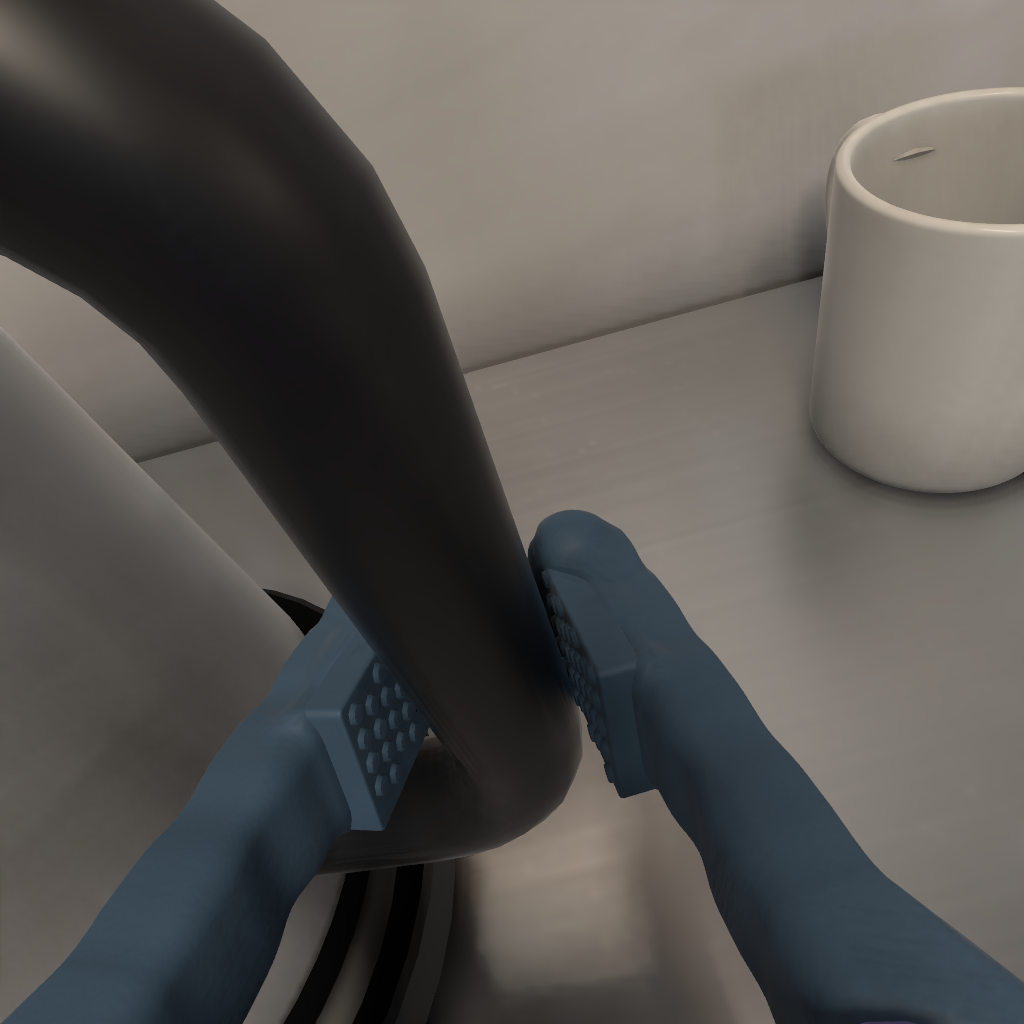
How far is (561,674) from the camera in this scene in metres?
0.112

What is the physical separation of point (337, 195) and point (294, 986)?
15.9cm

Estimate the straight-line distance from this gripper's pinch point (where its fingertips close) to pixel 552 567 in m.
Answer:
0.020

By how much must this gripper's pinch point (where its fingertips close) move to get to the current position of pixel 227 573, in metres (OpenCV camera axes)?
(-0.057, -0.002, 0.028)

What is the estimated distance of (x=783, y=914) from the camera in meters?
0.064

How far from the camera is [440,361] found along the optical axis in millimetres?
68

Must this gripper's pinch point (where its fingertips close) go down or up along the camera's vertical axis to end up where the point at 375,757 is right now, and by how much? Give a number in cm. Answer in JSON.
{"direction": "down", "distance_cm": 1.8}

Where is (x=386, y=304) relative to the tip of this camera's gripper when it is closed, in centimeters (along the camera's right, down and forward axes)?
(-0.7, -3.2, -7.5)

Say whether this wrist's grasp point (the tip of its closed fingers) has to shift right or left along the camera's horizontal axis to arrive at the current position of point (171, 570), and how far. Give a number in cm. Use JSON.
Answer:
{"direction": "left", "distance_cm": 5.7}

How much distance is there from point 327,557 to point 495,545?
0.060ft

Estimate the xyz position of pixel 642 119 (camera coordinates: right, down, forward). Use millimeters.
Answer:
(48, -144, 282)

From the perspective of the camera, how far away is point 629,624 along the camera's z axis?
10.2 centimetres

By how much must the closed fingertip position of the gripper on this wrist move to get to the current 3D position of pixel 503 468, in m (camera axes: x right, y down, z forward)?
(0.000, -0.032, 0.160)

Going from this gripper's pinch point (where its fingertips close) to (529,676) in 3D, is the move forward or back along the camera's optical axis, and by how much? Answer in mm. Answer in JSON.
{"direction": "back", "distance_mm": 35}

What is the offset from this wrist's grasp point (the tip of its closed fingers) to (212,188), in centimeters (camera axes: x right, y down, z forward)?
(-1.6, -3.6, -8.5)

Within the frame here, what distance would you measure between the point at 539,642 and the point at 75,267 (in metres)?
0.067

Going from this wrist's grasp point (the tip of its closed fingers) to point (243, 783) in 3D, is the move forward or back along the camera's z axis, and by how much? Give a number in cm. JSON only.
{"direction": "back", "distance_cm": 4.4}

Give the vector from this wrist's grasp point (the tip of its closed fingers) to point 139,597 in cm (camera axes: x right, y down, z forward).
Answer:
(-5.7, -0.1, -1.1)

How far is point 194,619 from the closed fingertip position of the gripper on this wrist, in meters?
0.054

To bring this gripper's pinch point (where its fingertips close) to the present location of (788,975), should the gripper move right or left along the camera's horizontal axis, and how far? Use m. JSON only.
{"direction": "right", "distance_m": 0.025}
